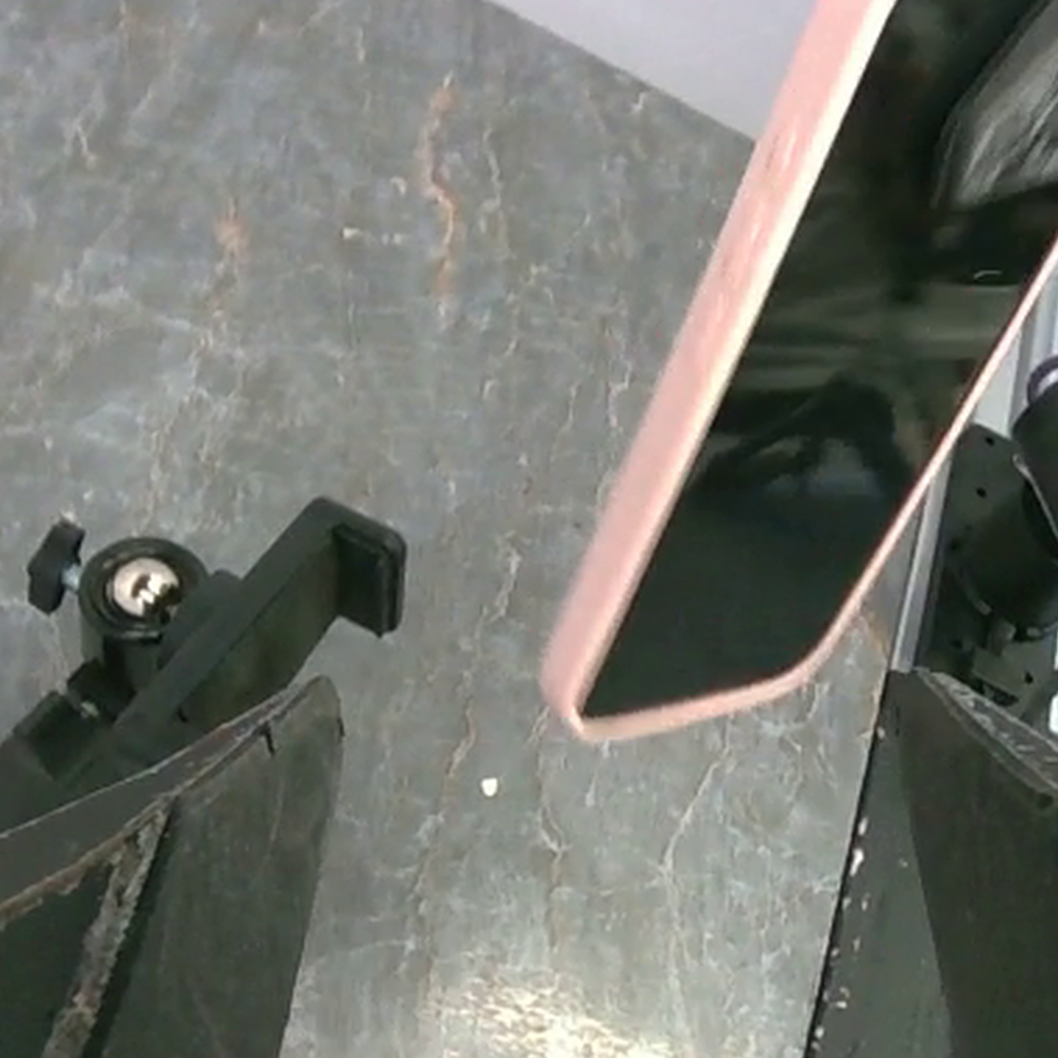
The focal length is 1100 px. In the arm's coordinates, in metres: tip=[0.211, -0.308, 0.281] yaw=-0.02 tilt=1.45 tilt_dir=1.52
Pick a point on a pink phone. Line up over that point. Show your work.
Pink phone: at (855, 311)
Where the gripper would land: (394, 1036)
Offset right in the picture ≈ 0.032 m
Offset up in the picture ≈ 0.062 m
Picture right, in the arm's axes = (cos(yaw), sin(yaw)) = (cos(-0.02), sin(-0.02)) = (1.000, -0.020)
Picture up, in the arm's axes = (-sin(yaw), cos(yaw)) = (0.020, 1.000)
Move = offset right · picture right + offset up · picture up = 0.032 · (1.000, -0.020) + 0.062 · (0.020, 1.000) = (0.033, 0.061) m
New position = tip + move = (0.211, -0.308) + (0.033, 0.061) = (0.244, -0.247) m
Length of the move = √(0.033² + 0.061²) = 0.069 m
Lined up to begin with (within 0.02 m)? 0.069 ≥ 0.02, so no
